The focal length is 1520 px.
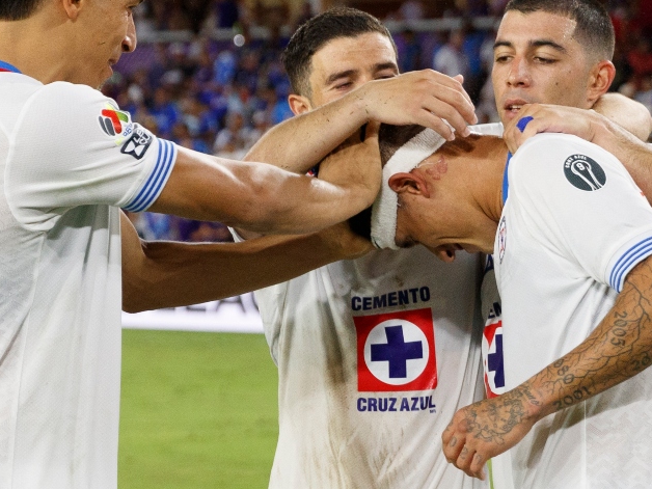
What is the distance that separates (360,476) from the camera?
378 centimetres

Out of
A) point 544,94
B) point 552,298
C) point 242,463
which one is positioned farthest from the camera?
point 242,463

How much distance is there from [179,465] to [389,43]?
6.00m

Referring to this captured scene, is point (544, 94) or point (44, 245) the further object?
point (544, 94)

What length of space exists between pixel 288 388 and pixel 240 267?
0.43m

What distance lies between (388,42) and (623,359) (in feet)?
5.41

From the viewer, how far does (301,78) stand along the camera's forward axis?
421cm

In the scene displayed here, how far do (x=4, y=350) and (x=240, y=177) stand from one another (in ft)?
1.92

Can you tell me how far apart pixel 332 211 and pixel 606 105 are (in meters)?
0.93

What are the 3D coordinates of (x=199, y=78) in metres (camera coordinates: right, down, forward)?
(-2.06, -2.71, 24.72)

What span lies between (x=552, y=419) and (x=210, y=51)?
23.0 meters

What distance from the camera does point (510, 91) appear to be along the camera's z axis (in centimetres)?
347

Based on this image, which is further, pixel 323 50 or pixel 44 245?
pixel 323 50

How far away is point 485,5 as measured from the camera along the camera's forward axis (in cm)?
2293

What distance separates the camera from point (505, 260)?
2.95m

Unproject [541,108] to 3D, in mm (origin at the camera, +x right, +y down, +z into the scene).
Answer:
(430, -272, 3019)

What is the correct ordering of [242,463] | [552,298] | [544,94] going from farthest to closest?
[242,463] > [544,94] > [552,298]

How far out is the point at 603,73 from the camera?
3.58 metres

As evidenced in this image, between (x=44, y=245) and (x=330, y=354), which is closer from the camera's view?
(x=44, y=245)

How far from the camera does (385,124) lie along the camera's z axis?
11.3 feet

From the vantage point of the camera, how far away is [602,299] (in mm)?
2853

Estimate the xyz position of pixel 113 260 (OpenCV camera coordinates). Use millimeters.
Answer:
(-424, 31, 3042)

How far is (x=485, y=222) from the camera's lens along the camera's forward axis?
128 inches
